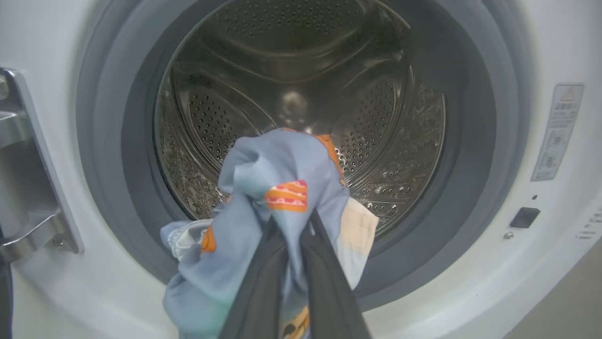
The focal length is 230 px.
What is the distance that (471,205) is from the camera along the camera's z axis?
19.1 cm

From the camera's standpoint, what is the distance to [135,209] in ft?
0.53

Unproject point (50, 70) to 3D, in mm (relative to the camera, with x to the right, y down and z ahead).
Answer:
(-133, -49, 114)

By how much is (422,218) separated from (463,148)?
86mm

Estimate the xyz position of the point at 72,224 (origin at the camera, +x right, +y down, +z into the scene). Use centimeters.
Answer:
(-16.6, 4.5, 16.0)

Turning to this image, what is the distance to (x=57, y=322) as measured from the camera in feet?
0.61

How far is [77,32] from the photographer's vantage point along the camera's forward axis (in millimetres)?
106

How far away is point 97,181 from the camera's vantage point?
146 mm

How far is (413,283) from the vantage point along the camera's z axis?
22.5 centimetres

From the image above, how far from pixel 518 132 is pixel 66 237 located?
338mm

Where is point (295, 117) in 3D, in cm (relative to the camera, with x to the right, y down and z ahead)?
(-1.1, -9.3, 47.1)

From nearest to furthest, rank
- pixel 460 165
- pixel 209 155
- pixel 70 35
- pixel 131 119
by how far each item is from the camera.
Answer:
pixel 70 35 → pixel 131 119 → pixel 460 165 → pixel 209 155

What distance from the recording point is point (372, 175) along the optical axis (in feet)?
1.65

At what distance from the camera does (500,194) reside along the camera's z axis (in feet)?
0.59

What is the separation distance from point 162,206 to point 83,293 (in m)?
0.10

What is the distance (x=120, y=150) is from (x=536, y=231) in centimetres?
35.0

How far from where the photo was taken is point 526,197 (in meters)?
0.19

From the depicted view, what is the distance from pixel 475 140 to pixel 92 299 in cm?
35.0

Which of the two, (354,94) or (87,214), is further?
(354,94)

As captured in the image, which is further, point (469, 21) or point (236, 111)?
point (236, 111)

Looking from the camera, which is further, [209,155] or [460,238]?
[209,155]

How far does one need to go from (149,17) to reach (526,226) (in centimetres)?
32.5

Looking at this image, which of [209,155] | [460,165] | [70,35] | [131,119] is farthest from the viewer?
[209,155]
